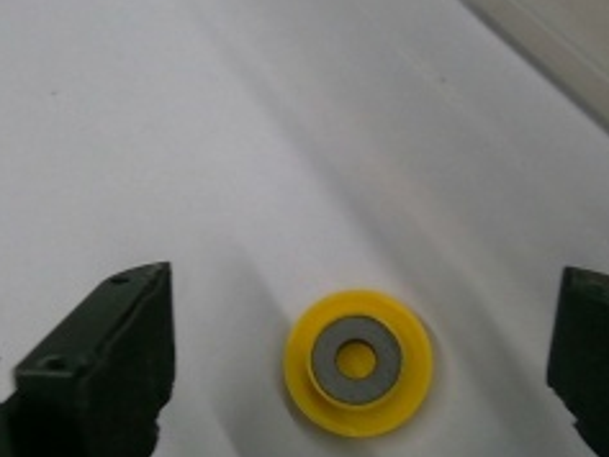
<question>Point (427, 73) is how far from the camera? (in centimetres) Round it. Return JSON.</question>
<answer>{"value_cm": 15}</answer>
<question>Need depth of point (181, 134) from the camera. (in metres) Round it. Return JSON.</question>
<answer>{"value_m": 0.15}</answer>
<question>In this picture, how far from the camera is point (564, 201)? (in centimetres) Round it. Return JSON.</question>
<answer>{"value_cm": 13}</answer>
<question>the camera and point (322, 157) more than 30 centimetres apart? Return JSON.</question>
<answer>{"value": false}</answer>
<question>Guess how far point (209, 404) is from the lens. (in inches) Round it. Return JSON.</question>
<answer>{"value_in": 5}</answer>
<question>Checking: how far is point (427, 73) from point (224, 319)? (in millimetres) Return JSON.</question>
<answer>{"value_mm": 81}</answer>
